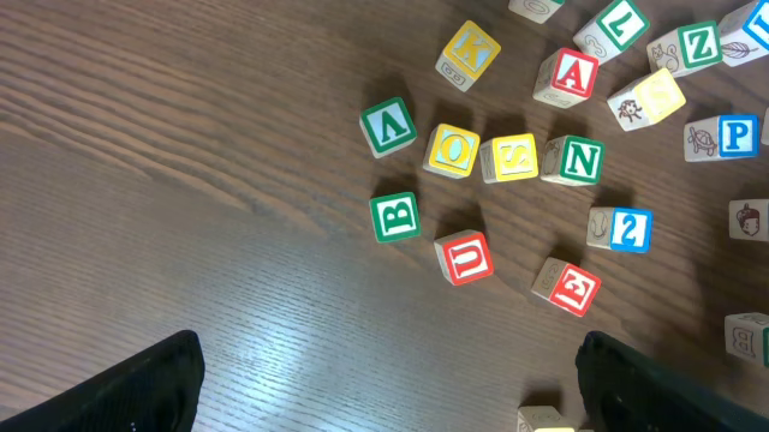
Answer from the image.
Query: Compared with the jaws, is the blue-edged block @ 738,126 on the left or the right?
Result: right
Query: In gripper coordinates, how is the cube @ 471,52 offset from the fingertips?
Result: 5.7 cm to the right; 5.6 cm up; 21.4 cm forward
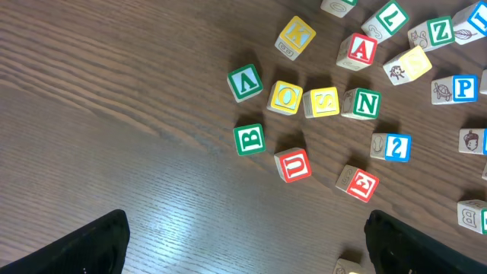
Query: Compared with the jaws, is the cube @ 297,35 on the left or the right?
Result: right
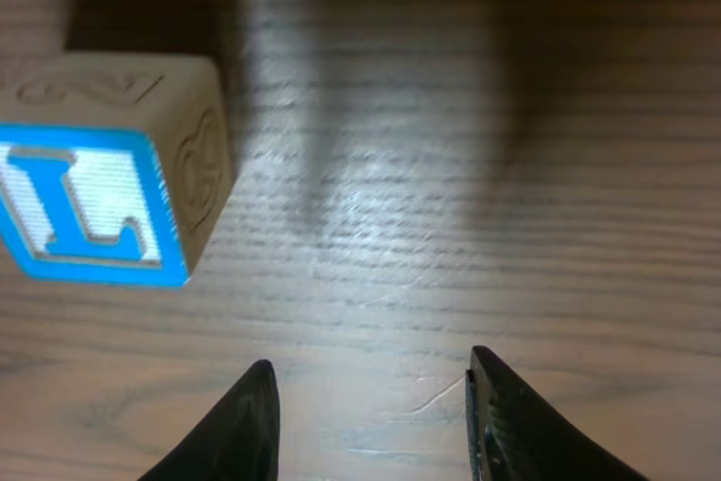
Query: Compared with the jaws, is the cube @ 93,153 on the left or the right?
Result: left
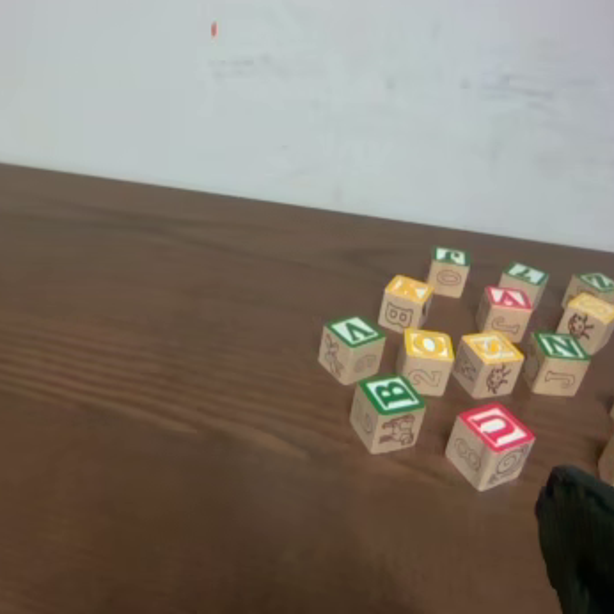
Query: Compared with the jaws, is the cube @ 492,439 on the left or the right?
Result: right
